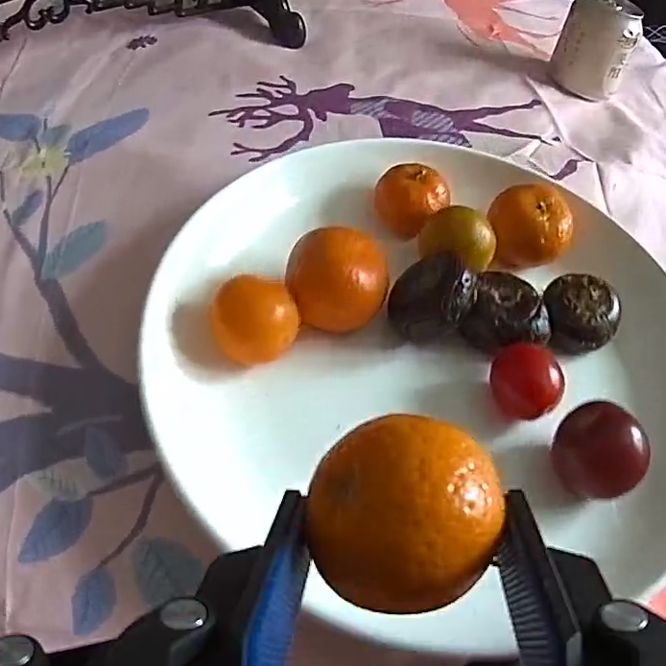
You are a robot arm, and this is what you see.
**Question:** Perspective aside, which is smaller, the drink can seen at (601, 33) or the partly hidden orange fruit seen at (403, 505)?
**Answer:** the partly hidden orange fruit

**Question:** With the white plate seen at (238, 435) as the goal, is the required motion of the drink can seen at (601, 33) to the left or to the right in the image?
**Answer:** left

**Question:** From the camera's view, compared with the white plate seen at (238, 435), is the partly hidden orange fruit seen at (403, 505) right or left?
**Answer:** right

**Question:** If someone dragged the drink can seen at (601, 33) to the partly hidden orange fruit seen at (403, 505), would that drag bring the object closer to the camera or farther from it?
**Answer:** closer

**Question:** would the drink can seen at (601, 33) travel farther from the camera or closer to it on its way to the white plate seen at (238, 435)?
**Answer:** closer

**Question:** Determine whether the drink can seen at (601, 33) is down or up from the white plate seen at (238, 435) in the image.
**Answer:** up

**Question:** Looking at the frame, which way is the drink can seen at (601, 33) from the partly hidden orange fruit seen at (403, 505), up or down?
**Answer:** up

